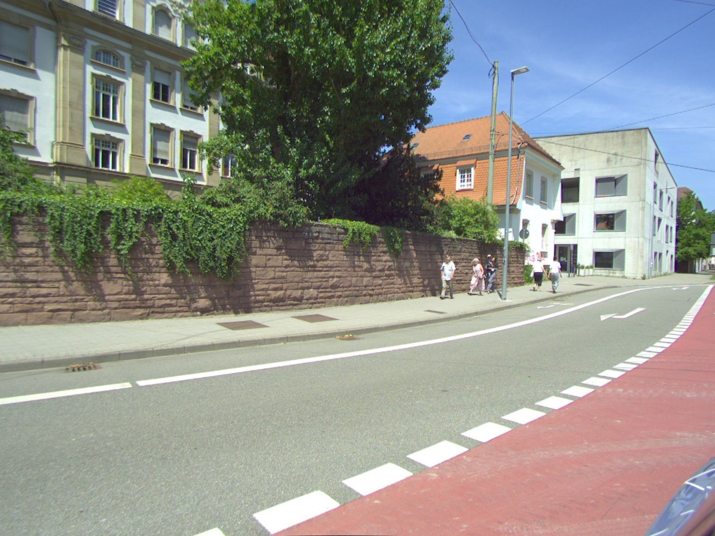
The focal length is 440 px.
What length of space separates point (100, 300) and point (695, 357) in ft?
36.8

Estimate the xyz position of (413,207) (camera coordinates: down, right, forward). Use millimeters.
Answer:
(-2470, 2345, 18851)

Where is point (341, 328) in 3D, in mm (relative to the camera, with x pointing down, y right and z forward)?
(1295, -356, 9924)

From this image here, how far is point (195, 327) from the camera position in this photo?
903 cm

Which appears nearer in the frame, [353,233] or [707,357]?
[707,357]

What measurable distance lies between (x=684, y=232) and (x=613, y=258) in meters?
27.7

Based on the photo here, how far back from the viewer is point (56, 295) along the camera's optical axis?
345 inches

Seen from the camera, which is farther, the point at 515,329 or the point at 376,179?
the point at 376,179

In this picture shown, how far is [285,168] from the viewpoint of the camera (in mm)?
16576

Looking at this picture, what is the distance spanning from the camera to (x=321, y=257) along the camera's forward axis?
12.8 m

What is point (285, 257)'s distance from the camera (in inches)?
470

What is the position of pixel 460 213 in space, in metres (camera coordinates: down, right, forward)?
(-2.49, 4.84, 21.04)

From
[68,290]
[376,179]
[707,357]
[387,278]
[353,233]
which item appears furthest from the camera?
[376,179]

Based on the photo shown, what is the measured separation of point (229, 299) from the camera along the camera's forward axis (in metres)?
10.9

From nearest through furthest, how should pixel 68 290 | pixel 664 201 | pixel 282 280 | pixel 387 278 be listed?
pixel 68 290 → pixel 282 280 → pixel 387 278 → pixel 664 201

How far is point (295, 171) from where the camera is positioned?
51.0 feet

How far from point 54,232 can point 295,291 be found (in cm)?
575

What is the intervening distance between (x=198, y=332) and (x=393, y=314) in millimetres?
5424

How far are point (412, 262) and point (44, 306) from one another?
11292 millimetres

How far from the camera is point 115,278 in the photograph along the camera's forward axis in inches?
367

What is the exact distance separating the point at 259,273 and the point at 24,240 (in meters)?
4.98

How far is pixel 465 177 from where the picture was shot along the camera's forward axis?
28.7 m

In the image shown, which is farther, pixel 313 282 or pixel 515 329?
pixel 313 282
